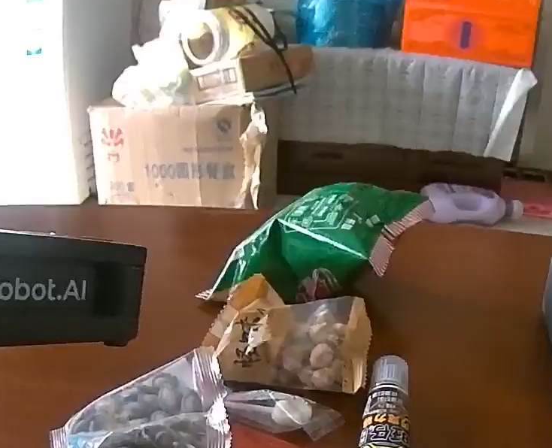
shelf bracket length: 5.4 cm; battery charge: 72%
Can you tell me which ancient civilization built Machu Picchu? Machu Picchu was built by the Inca civilization in the 15th century.
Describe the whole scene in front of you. A brown table holds several snack packets, including a shiny green bag and a tan one with a clear window, along with a small bottle or can with a dark and yellow label. A black object with white lettering juts in from the left. Behind the table are a cardboard box with more items piled on it, a light-coloured cloth, and a pale purple bottle lying on its side.
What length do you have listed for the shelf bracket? The shelf bracket is listed as 5.4 cm long.
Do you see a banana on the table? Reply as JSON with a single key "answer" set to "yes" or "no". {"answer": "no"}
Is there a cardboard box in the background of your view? Yes, there is a cardboard box in the background.
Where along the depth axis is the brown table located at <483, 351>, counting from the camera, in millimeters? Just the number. 331
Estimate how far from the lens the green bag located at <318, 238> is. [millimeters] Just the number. 340
